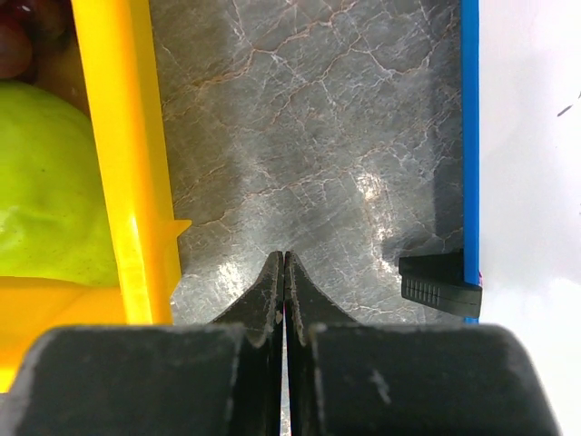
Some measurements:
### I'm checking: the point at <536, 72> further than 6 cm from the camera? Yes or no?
yes

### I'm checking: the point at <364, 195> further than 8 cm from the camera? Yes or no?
yes

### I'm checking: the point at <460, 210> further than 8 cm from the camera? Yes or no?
yes

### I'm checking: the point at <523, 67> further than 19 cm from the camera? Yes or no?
no

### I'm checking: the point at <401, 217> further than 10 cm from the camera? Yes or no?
yes

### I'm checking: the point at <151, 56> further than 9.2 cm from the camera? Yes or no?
yes

